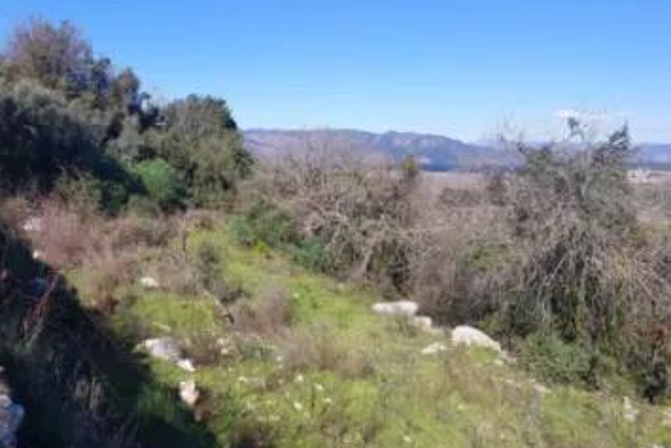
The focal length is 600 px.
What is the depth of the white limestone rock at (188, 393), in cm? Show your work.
Endpoints: (190, 379), (190, 407)
Physical size ≈ 25.3 cm
Apparent size = 407 − 379 = 28 px
Distance from the camera = focal length × physical size / apparent size = 600 × 25.3 / 28 = 542.1 cm
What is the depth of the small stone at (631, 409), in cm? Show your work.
Endpoints: (629, 398), (629, 422)
Physical size ≈ 22.9 cm
Apparent size = 422 − 398 = 24 px
Distance from the camera = focal length × physical size / apparent size = 600 × 22.9 / 24 = 572.5 cm
